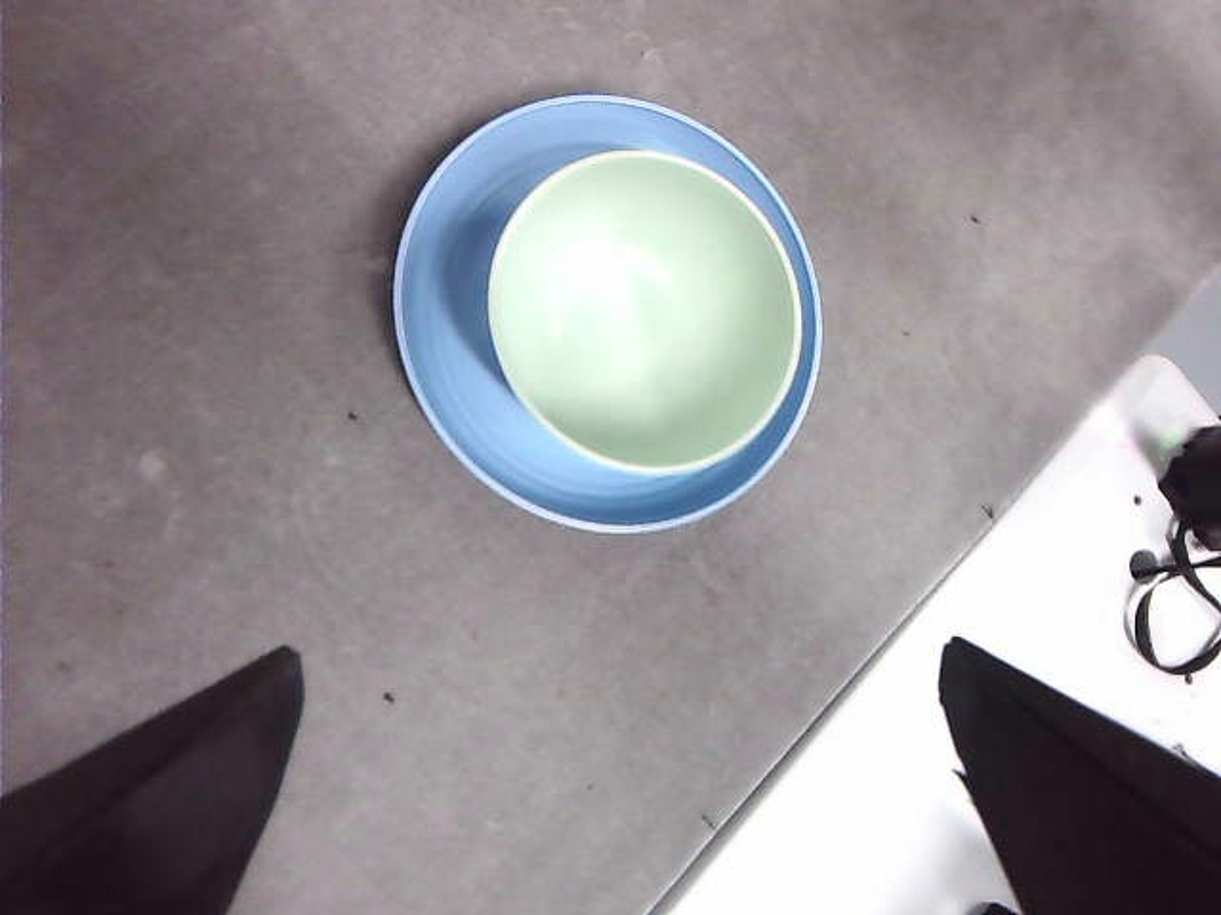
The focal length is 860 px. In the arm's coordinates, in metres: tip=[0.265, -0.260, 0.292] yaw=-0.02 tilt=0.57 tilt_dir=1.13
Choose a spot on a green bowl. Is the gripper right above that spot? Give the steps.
Green bowl: at (645, 304)
Spot straight below the gripper: (472, 618)
Gap right in the image: about 0.078 m
Gap up in the image: about 0.149 m
Image right, in the arm's axes = (cos(yaw), sin(yaw)) = (cos(-0.02), sin(-0.02)) = (1.000, -0.020)
Image up, in the arm's axes = (-sin(yaw), cos(yaw)) = (0.020, 1.000)
Move = gap right * image right + gap up * image up = 0.078 * (1.000, -0.020) + 0.149 * (0.020, 1.000) = (0.081, 0.147) m
Target = tip + move = (0.265, -0.260) + (0.081, 0.147) = (0.346, -0.113) m
Length of the move = sqrt(0.081^2 + 0.147^2) = 0.168 m
Lined up (within 0.02 m)? 0.168 >= 0.02, so no
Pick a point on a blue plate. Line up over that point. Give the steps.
Blue plate: at (481, 182)
Spot straight below the gripper: (472, 618)
Gap right in the image: about -0.002 m
Gap up in the image: about 0.195 m
Image right, in the arm's axes = (cos(yaw), sin(yaw)) = (cos(-0.02), sin(-0.02)) = (1.000, -0.020)
Image up, in the arm's axes = (-sin(yaw), cos(yaw)) = (0.020, 1.000)
Move = gap right * image right + gap up * image up = -0.002 * (1.000, -0.020) + 0.195 * (0.020, 1.000) = (0.002, 0.195) m
Target = tip + move = (0.265, -0.260) + (0.002, 0.195) = (0.267, -0.065) m
Length of the move = sqrt(0.002^2 + 0.195^2) = 0.195 m
Lined up before moving (within 0.02 m)? 0.195 >= 0.02, so no
